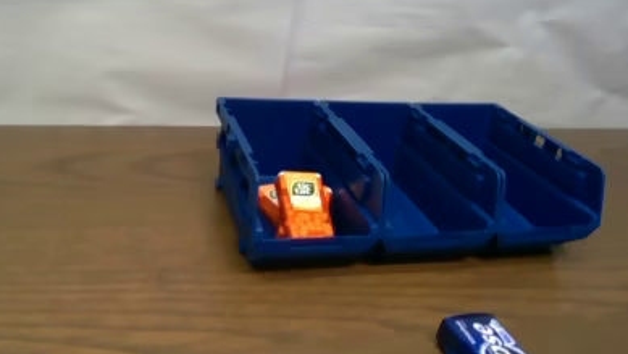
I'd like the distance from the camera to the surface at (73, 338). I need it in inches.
About 11.9 in.
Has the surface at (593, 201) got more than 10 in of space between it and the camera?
yes
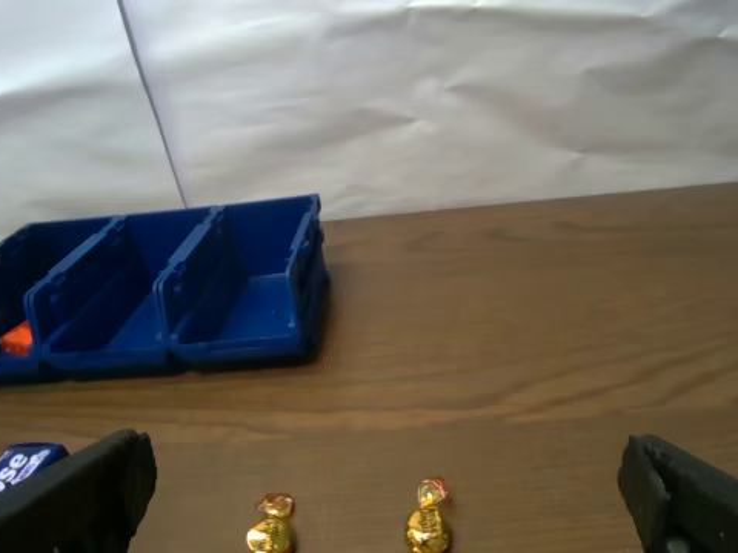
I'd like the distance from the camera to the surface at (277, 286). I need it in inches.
About 19.7 in.
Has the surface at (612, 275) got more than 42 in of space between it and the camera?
no
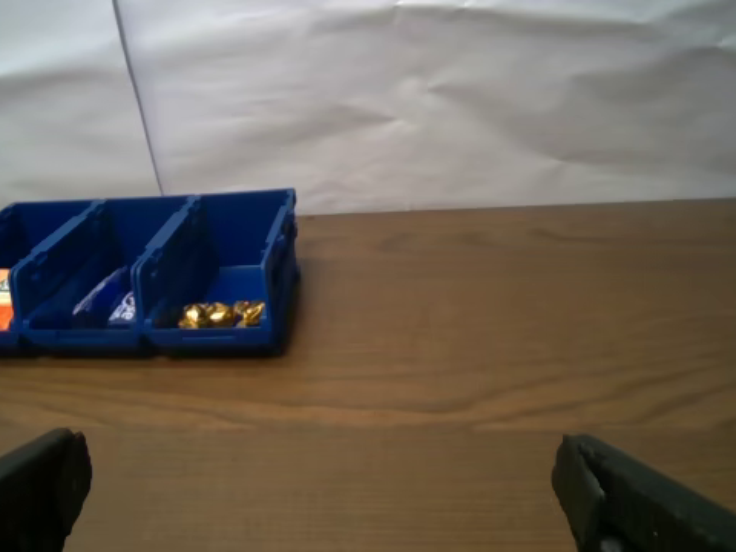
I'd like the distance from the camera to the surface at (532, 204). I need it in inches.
About 24.0 in.
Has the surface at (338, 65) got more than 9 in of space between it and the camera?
yes
